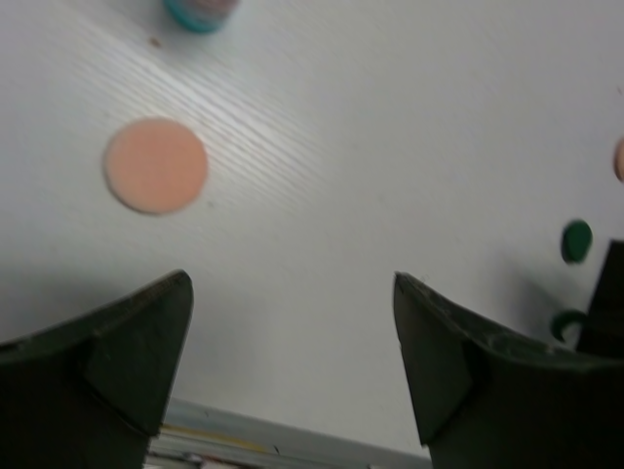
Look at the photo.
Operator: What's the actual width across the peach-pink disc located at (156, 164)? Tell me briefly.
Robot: Looks like 6.2 cm.
